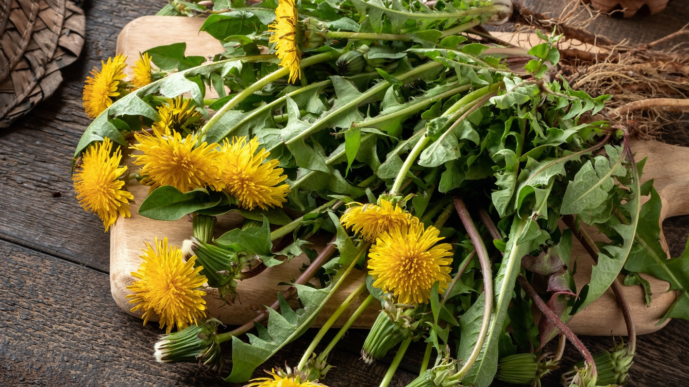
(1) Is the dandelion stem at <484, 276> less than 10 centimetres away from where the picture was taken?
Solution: No
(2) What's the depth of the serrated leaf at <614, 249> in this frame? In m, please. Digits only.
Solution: 0.292
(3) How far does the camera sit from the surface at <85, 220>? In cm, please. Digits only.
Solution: 33.6
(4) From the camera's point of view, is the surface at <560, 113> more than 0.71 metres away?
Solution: No
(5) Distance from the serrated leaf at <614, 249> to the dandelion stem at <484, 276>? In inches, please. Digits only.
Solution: 2.4
